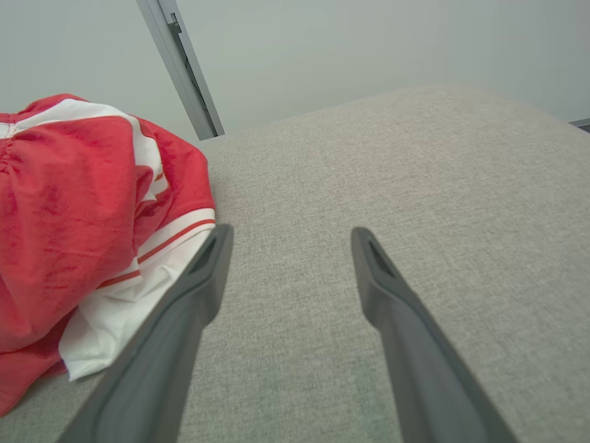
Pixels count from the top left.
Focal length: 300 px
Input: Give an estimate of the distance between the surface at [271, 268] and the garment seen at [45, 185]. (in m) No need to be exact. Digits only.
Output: 0.13
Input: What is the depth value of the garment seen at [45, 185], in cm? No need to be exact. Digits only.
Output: 15
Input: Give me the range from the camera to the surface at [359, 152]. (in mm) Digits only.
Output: 285
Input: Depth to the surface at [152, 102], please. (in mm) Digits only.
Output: 642
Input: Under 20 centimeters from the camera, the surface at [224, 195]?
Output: no
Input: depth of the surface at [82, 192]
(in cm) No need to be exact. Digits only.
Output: 15
